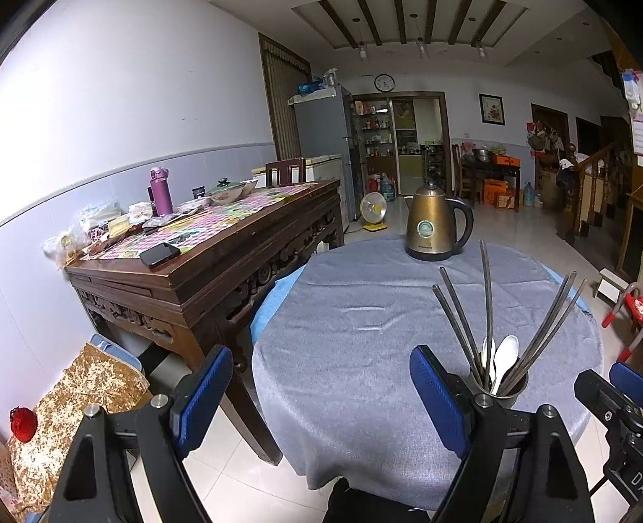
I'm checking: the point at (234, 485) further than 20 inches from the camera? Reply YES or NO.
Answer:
YES.
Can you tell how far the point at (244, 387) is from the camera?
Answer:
22.0 inches.
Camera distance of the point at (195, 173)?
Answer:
61.7 inches.
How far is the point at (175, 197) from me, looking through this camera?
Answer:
56.1 inches.
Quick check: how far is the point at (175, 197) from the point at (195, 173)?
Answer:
9.9 inches.
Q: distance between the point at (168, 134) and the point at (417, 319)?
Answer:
67.2 inches.
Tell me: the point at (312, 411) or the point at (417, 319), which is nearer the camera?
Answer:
The point at (312, 411).
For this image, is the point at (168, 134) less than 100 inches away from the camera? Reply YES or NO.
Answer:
YES.
